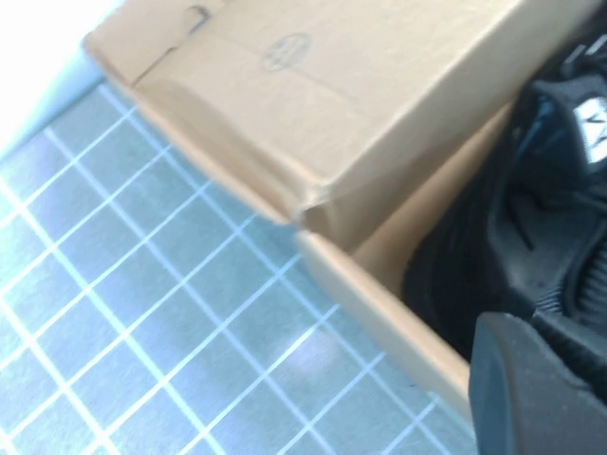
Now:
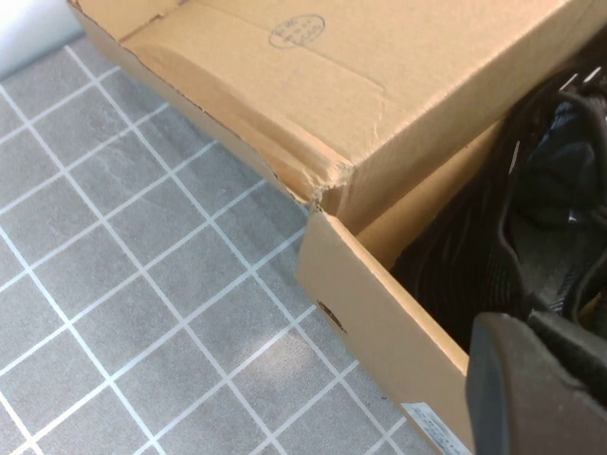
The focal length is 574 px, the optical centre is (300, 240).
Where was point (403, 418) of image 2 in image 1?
[432, 404]
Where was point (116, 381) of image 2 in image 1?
[169, 381]
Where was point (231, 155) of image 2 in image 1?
hidden
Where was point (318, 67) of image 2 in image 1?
[301, 88]
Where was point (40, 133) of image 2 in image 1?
[85, 167]
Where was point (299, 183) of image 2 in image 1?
[281, 205]
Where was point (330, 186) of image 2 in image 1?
[307, 206]
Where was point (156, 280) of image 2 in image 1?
[195, 289]
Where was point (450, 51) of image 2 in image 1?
[421, 58]
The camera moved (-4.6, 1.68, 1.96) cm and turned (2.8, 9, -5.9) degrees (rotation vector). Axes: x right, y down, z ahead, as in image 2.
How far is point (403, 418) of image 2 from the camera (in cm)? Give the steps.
Match in image 1: (432, 404)
Lens distortion: small
Without the rotation = (432, 404) rotated by (-2.8, -9, 5.9) degrees = (322, 439)
Disparity in x = 322 − 403 = -81 px
Pixels from centre = 322 − 300 = 22 px
Depth = (focal length × move right − pixels from centre × move ahead) / disparity = (574 × (-4.6) − 22 × 1.96) / (-81) = (-2640.4 − 43.12) / (-81) = -2683.52 / (-81) = 33.1 cm
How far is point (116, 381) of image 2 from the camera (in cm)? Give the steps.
Match in image 1: (169, 381)
Lens distortion: small
Without the rotation = (169, 381) rotated by (-2.8, -9, 5.9) degrees = (51, 399)
Disparity in x = 51 − 116 = -65 px
Pixels from centre = 51 − 300 = -249 px
Depth = (focal length × move right − pixels from centre × move ahead) / disparity = (574 × (-4.6) − (-249) × 1.96) / (-65) = (-2640.4 − (-488.04)) / (-65) = -2152.36 / (-65) = 33.1 cm
